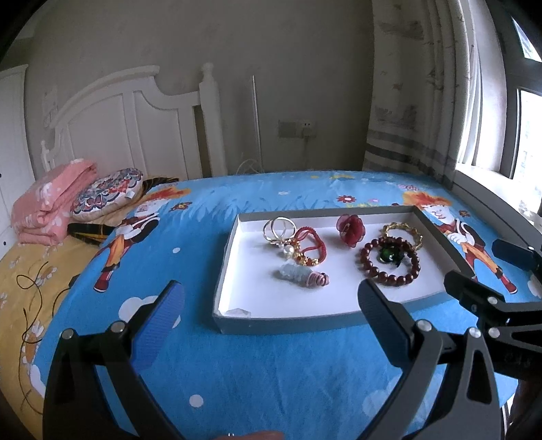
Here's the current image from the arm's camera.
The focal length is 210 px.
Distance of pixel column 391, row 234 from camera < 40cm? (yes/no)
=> Yes.
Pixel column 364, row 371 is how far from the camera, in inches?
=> That's 5.2in.
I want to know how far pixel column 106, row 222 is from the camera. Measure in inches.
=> It's roughly 22.9in from the lens.
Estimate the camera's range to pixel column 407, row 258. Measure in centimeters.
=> 23.8cm.
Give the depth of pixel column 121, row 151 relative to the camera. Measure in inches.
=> Pixel column 121, row 151 sits about 35.2in away.
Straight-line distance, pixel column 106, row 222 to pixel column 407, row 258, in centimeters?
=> They're about 83.9cm apart.
